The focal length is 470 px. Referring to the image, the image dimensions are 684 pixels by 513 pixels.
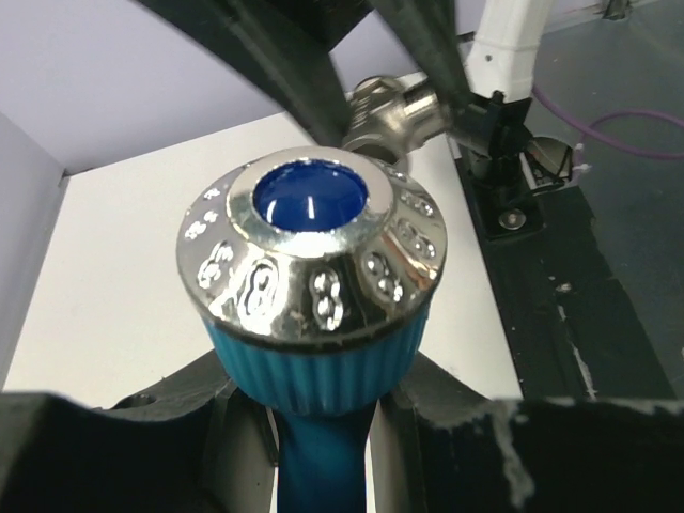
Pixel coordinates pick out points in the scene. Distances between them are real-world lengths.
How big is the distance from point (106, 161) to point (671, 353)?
0.976m

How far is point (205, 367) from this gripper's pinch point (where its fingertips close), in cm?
6.2

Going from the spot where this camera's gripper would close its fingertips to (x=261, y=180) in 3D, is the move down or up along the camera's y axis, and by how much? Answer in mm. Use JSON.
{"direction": "up", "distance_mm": 30}

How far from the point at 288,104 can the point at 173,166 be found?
71.3 centimetres

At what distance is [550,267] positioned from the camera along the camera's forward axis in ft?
1.724

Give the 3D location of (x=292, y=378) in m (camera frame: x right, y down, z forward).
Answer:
(-0.007, 0.018, 0.067)

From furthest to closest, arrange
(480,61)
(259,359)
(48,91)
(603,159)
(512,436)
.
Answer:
(48,91), (603,159), (480,61), (259,359), (512,436)

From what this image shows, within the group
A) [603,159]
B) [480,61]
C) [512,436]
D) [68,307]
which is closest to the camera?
[512,436]

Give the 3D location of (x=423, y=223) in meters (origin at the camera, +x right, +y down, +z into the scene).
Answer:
(0.012, -0.005, 0.069)

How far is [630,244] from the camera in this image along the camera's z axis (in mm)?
516

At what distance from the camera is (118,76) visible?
2.562ft

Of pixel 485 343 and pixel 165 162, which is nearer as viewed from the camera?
pixel 485 343

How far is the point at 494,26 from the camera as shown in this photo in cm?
44.8

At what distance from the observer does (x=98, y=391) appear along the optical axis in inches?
24.33

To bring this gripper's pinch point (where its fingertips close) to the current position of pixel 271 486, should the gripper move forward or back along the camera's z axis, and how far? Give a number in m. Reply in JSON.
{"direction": "back", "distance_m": 0.045}

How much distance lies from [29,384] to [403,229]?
30.50 inches

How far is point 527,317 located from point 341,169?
48.3cm

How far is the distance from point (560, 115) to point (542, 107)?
3.2 cm

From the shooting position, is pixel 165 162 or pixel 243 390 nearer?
pixel 243 390

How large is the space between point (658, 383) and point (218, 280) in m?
0.504

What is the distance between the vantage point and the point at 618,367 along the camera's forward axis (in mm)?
452

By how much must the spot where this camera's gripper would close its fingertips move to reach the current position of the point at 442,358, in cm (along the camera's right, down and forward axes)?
(11.5, 9.4, 35.9)

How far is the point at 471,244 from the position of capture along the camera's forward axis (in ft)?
1.880

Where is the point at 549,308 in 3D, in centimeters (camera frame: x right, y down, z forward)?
(22.6, 5.6, 50.1)

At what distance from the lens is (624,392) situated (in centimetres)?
43.9

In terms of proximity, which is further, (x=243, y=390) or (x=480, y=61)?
(x=480, y=61)

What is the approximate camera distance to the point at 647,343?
0.457 m
